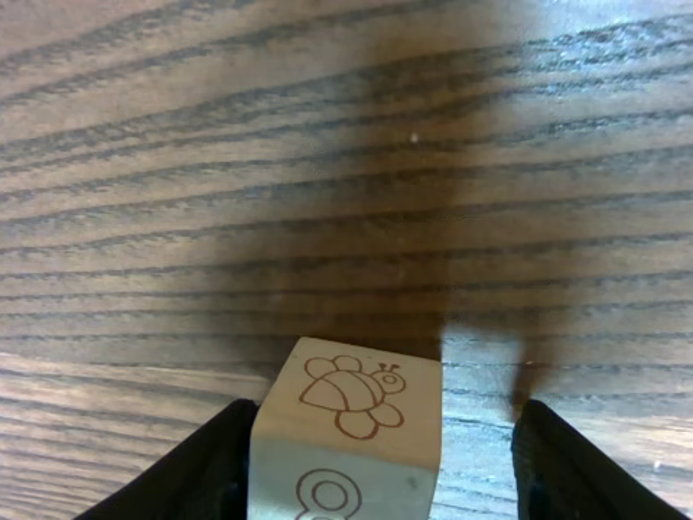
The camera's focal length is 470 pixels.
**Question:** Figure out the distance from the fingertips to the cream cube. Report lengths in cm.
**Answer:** The gap is 2.0 centimeters.

